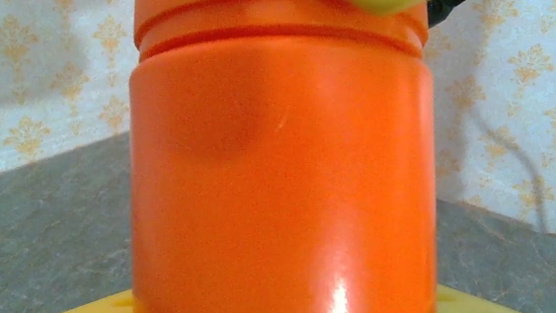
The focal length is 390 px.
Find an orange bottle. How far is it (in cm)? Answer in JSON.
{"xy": [281, 214], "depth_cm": 4.9}
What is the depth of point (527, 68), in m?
0.56
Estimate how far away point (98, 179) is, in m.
0.51
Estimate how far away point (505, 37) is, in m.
0.56
